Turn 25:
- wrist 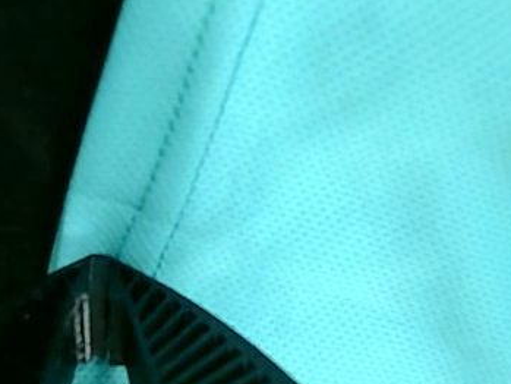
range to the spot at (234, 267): 5.2 in.
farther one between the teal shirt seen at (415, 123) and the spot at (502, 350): The spot at (502, 350).
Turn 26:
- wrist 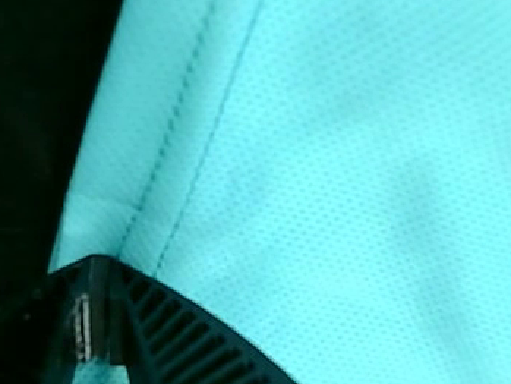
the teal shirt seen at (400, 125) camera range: 5.3 in.
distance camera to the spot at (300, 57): 4.9 in.
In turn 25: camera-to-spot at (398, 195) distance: 5.6 in.
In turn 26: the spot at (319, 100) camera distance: 5.1 in.
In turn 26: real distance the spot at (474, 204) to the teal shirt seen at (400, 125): 1.0 in.
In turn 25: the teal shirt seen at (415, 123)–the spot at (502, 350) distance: 2.4 in.
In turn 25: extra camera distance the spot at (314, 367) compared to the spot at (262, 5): 1.1 in.
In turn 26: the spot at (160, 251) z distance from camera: 4.9 in.
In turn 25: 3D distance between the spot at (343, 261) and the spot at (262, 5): 2.2 in.
